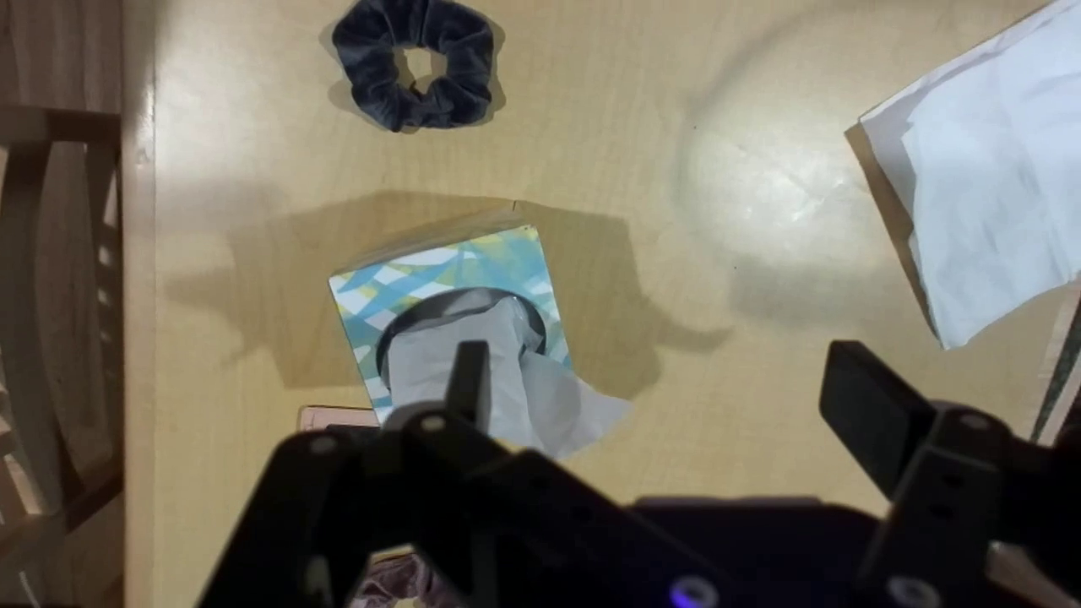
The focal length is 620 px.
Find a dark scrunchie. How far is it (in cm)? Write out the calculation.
Position in the image: (441, 26)
Opposite edges: (343, 65), (491, 65)
Size in pixels = 491 − 343 = 148 px
Real size ≈ 9.5 cm
Distance from the camera = focal length × real size ÷ size in pixels = 620 × 9.5 ÷ 148 = 39.8 cm
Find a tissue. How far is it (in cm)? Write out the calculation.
Position in the image: (553, 415)
Opposite edges: (400, 334), (628, 409)
Size in pixels = √((628 − 400)² + (409 − 334)²) = 240 px
Real size ≈ 11.8 cm
Distance from the camera = focal length × real size ÷ size in pixels = 620 × 11.8 ÷ 240 = 30.5 cm
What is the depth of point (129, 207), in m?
0.417
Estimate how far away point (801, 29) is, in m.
0.438
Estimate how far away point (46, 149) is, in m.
0.621
